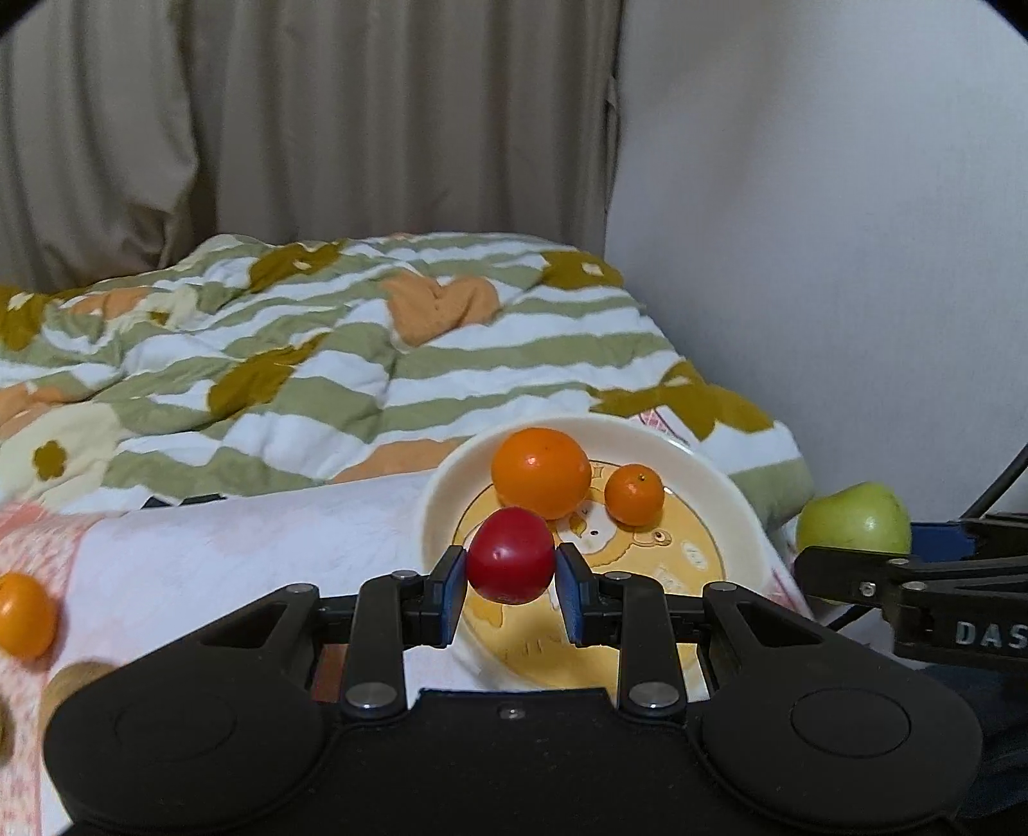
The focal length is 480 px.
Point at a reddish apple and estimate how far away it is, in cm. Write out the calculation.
Pixel: (512, 561)
Edge pixels: (510, 506), (510, 604)
Span in pixels = 604 − 506 = 98 px
True span ≈ 3.2 cm
Distance = focal length × true span ÷ span in pixels = 480 × 3.2 ÷ 98 = 15.7 cm
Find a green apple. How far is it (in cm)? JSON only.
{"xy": [865, 517], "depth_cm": 14.0}
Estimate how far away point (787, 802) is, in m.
0.036
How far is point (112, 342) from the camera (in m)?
0.659
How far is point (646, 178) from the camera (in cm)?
99.7
